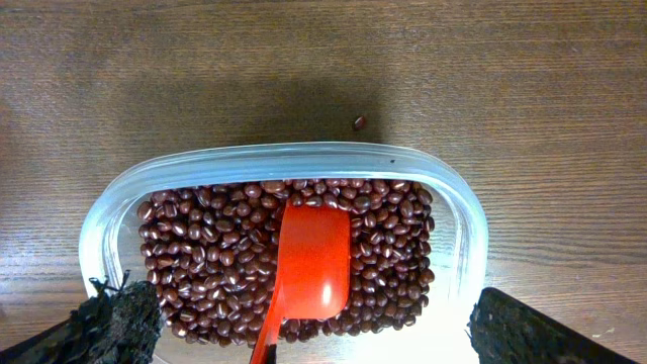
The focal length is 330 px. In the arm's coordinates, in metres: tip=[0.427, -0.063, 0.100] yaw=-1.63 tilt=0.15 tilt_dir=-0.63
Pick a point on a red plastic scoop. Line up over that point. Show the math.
Red plastic scoop: pixel (313, 264)
Spot straight below the gripper: (311, 230)
Offset right in the picture ≈ 0.000 m
Offset up in the picture ≈ -0.012 m
Picture right, in the arm's axes = (cos(yaw), sin(yaw)) = (cos(-1.63), sin(-1.63)) = (-0.059, -0.998)
Picture up, in the arm's axes = (-sin(yaw), cos(yaw)) = (0.998, -0.059)
Move = offset right * picture right + offset up * picture up = 0.000 * (-0.059, -0.998) + (-0.012) * (0.998, -0.059) = (-0.012, 0.001) m
Target = tip + move = (0.427, -0.063) + (-0.012, 0.001) = (0.415, -0.062) m
Distance to move = sqrt((-0.012)^2 + 0.001^2) = 0.012 m
Lined up already (within 0.02 m)? 0.012 < 0.02, so yes
